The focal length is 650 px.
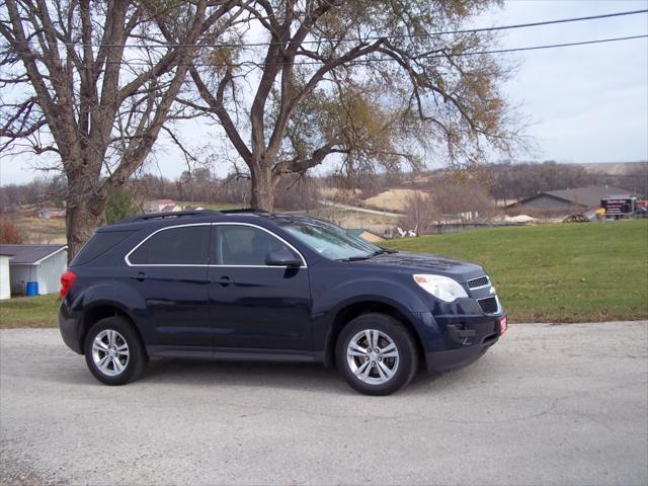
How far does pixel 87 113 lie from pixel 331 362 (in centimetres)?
1260

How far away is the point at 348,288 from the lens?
6.29 m

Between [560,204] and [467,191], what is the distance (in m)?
45.8

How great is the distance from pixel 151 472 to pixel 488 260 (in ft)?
61.6

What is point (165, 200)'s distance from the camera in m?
20.1

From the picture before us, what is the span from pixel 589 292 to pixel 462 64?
9.85m

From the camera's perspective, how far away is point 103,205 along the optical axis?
17.7 m

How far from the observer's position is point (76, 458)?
200 inches

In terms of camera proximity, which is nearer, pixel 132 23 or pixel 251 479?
pixel 251 479

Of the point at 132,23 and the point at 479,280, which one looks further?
the point at 132,23

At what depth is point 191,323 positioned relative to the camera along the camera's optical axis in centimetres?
692

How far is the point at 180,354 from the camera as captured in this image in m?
7.05

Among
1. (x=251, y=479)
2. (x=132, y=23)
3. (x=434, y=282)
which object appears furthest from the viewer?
(x=132, y=23)

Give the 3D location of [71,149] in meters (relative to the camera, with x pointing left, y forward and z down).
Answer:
(6.25, 16.12, -2.32)

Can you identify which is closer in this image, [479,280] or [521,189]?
[479,280]

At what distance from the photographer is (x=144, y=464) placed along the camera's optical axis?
487 cm

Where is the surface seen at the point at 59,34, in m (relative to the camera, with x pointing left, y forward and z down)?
(6.78, 16.69, -5.33)

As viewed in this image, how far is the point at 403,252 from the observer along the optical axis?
774 centimetres

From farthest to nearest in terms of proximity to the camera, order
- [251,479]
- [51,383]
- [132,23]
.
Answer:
[132,23] > [51,383] > [251,479]

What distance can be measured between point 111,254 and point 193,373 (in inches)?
66.0

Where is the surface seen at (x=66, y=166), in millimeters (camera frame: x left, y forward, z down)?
(6398, 16188, -1898)

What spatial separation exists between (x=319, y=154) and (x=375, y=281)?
18.7m

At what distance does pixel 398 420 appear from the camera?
5520mm
